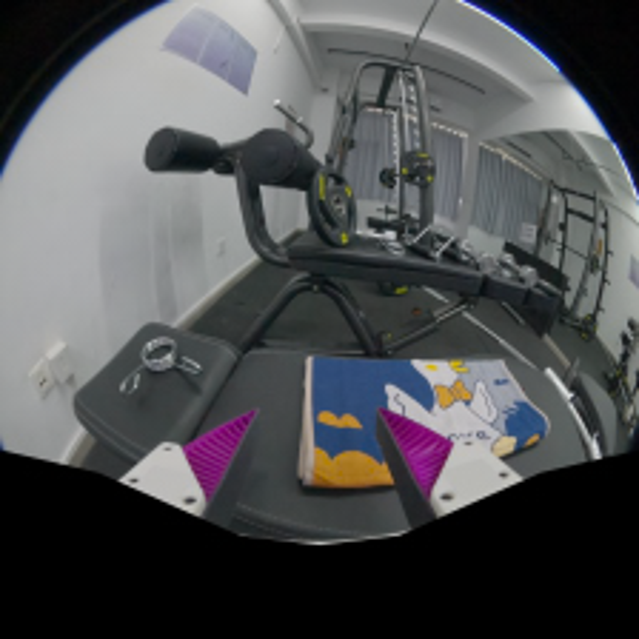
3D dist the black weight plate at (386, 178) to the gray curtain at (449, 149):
2.048 m
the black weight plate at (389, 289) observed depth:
1.990 m
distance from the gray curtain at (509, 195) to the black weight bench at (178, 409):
5.970 m
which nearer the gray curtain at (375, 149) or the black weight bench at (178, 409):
the black weight bench
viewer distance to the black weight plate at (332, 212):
0.685 m
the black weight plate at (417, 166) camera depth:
1.626 m
